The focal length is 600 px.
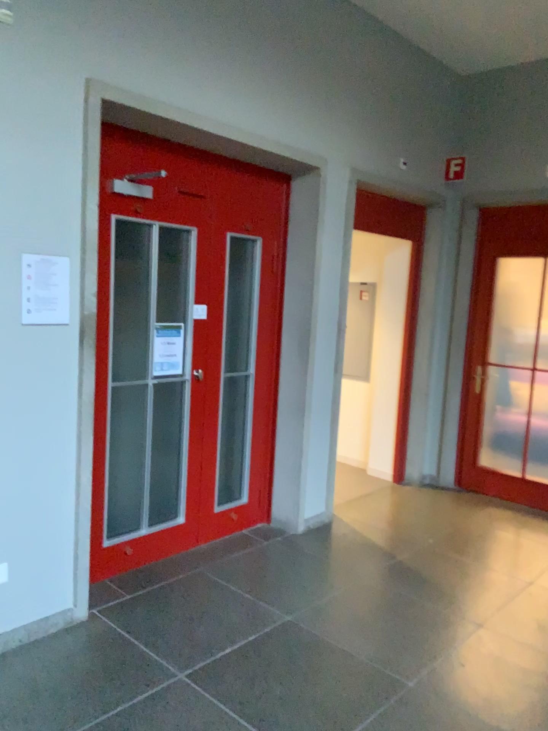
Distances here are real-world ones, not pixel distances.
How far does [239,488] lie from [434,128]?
316 centimetres

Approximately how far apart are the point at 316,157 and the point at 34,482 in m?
2.51

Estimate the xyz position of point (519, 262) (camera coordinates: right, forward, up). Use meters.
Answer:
(1.96, 4.80, 0.75)

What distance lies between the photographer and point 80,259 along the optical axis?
8.82 ft

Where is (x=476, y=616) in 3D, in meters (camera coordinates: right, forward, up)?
(1.06, 3.14, -1.35)

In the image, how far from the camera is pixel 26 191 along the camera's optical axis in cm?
247

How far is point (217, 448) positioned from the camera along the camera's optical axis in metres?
3.83

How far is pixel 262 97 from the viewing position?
11.1ft

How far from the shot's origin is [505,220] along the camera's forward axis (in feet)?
16.1

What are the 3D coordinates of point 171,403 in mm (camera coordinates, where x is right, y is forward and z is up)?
(-581, 3457, -258)

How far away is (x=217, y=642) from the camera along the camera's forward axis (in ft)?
9.12

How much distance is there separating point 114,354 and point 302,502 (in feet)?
5.80

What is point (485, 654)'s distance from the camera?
2816 millimetres

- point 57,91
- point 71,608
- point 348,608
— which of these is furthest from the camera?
point 348,608

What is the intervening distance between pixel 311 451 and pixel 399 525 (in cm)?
90

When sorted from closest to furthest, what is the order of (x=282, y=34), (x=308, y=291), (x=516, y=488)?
(x=282, y=34), (x=308, y=291), (x=516, y=488)

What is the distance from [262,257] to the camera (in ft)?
12.8

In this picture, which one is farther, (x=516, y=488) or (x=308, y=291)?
(x=516, y=488)

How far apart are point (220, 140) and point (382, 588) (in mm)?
2617

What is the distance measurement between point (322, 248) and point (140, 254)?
50.3 inches

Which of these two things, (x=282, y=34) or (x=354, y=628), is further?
(x=282, y=34)

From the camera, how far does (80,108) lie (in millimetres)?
2611

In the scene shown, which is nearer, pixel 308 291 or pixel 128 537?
pixel 128 537
